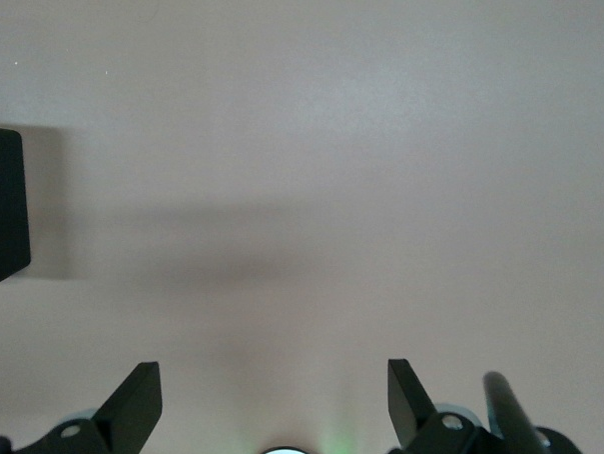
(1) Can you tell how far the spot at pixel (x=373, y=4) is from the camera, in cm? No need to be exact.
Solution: approx. 56 cm
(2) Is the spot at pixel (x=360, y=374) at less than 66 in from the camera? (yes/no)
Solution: yes
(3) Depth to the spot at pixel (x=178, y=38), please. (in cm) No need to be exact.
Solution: approx. 57 cm
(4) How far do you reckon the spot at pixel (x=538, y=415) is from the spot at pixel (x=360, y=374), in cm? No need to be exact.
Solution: approx. 33 cm
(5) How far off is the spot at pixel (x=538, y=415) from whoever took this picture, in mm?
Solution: approx. 692 mm
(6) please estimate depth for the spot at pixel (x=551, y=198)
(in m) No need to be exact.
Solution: approx. 0.61 m
